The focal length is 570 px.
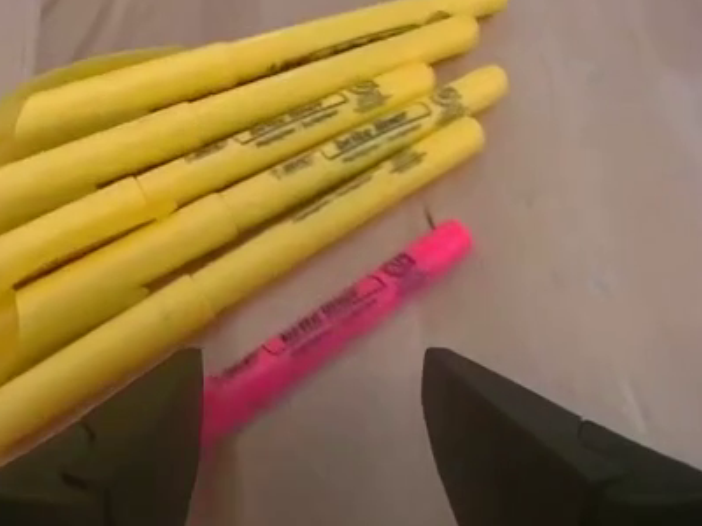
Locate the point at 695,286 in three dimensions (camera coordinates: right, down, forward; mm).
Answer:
(75, 5, 138)

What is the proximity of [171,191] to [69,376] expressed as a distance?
0.044 m

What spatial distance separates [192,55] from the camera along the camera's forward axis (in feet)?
0.435

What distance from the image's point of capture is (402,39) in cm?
14.4

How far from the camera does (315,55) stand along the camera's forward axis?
142mm

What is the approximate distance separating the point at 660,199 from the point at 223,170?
4.01 inches

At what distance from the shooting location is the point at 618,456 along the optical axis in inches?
2.73

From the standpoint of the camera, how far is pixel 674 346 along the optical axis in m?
0.132

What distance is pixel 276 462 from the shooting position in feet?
0.369

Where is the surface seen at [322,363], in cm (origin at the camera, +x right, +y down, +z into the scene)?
(-0.6, 2.1, 12.0)

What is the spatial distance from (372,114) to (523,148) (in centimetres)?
3.9

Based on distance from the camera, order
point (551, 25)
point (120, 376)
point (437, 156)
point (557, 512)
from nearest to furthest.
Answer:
point (557, 512)
point (120, 376)
point (437, 156)
point (551, 25)

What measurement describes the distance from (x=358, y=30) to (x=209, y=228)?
0.065 m

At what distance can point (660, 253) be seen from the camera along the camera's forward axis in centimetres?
14.0

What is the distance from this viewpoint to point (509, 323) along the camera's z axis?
12.9 cm

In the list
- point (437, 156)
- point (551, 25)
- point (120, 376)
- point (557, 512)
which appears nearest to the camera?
point (557, 512)

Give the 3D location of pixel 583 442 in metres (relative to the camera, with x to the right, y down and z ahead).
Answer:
(0.028, 0.022, 0.073)

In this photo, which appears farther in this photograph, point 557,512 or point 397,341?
point 397,341

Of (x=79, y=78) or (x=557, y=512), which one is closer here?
(x=557, y=512)

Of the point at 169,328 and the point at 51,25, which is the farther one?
the point at 51,25

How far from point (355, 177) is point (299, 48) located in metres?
0.037

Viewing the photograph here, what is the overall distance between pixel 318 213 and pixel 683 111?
0.320 feet

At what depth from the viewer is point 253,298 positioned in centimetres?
12.4
